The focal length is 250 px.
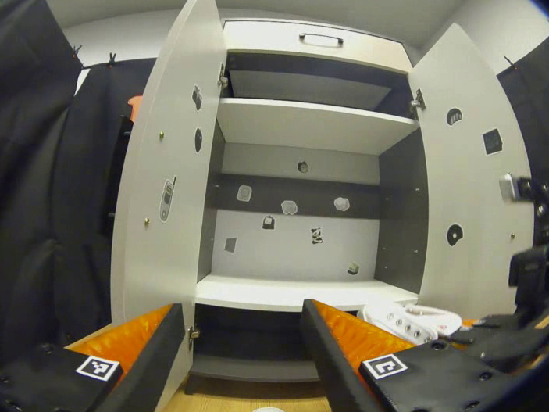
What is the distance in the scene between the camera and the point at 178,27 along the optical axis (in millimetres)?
219

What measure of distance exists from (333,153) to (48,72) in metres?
1.203

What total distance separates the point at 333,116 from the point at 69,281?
1.205 meters

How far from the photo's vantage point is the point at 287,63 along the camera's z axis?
56.8 centimetres

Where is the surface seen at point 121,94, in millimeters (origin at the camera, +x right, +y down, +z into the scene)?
(-731, -617, 935)

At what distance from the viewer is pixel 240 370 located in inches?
18.32

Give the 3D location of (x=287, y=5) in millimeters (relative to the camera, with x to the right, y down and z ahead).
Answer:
(195, -1873, 1446)

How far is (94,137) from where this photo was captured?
868 millimetres

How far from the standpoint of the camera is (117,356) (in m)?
0.075

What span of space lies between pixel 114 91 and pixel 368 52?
3.744ft

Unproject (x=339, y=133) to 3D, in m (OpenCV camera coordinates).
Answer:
(0.179, -0.218, 0.633)

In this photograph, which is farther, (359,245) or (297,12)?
(297,12)

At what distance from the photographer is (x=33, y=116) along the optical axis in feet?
1.804

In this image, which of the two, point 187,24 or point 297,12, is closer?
point 187,24

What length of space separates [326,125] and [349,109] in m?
0.088

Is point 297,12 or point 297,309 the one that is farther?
point 297,12

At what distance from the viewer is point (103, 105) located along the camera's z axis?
90.4 cm

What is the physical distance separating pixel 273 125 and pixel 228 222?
343 millimetres

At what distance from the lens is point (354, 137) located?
65.9 centimetres

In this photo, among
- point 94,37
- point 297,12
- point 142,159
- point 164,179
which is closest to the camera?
point 142,159

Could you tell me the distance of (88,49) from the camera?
113.8 centimetres

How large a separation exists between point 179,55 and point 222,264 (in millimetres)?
638

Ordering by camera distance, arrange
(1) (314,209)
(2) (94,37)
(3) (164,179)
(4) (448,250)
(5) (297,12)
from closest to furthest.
(3) (164,179)
(4) (448,250)
(1) (314,209)
(2) (94,37)
(5) (297,12)
